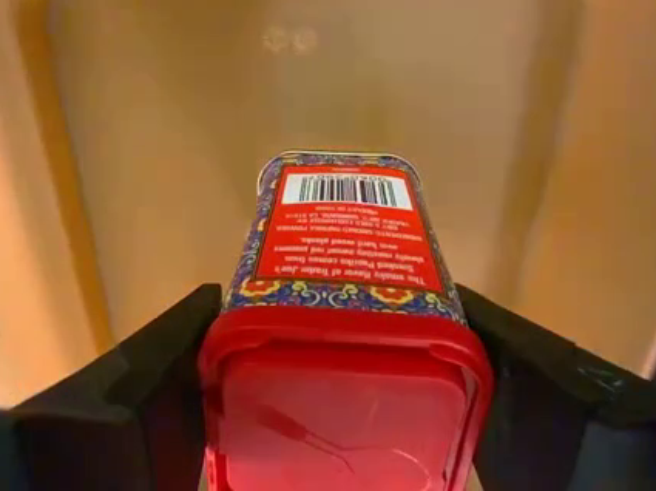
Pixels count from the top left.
<question>To aim at the red spice box seen at 343,244, where should the TCP go, across and up or down? Tell me briefly.</question>
<answer>0.0 inches to the right and 0.7 inches up.</answer>
<question>How much distance separates the camera from the red spice box seen at 343,244? Answer in a sentence.</question>
<answer>Its depth is about 3.8 inches.</answer>
